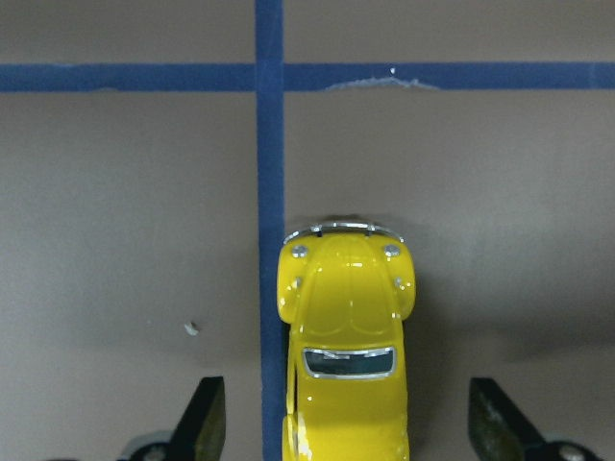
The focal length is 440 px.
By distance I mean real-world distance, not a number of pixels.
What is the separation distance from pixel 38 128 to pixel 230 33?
8.0 centimetres

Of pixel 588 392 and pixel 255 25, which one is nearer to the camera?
pixel 255 25

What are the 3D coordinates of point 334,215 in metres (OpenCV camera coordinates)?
(0.009, -0.005, 0.171)

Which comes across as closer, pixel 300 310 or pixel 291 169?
pixel 300 310

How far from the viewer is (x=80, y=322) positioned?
177mm

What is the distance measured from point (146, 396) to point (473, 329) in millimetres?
135

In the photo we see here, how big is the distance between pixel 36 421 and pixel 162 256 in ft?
0.292

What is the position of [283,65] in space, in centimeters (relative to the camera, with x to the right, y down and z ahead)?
(-1.0, -6.0, 16.3)

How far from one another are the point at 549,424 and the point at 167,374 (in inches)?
6.25

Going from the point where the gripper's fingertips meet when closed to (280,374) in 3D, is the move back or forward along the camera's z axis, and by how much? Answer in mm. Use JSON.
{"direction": "forward", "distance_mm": 20}

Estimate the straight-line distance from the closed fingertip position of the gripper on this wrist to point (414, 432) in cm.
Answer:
4.7

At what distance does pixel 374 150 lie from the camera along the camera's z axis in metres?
0.168

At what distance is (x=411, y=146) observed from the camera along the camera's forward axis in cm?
16.8

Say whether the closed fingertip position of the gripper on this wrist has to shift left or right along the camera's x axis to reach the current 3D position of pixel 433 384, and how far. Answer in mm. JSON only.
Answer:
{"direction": "right", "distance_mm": 38}

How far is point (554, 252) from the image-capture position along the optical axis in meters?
0.174

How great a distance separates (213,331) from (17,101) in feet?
0.375

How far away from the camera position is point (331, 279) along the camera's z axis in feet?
0.475

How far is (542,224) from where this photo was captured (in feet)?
0.566

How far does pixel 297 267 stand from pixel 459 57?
3.85 inches

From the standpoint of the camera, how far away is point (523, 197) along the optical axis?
171mm

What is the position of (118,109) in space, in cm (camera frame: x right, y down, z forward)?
(-7.2, -4.5, 16.6)

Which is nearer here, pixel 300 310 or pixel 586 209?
pixel 300 310

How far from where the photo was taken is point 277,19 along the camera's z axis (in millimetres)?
161

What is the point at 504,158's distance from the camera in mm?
169

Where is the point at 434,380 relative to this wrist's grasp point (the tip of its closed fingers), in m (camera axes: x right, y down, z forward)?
(0.038, 0.003, 0.021)
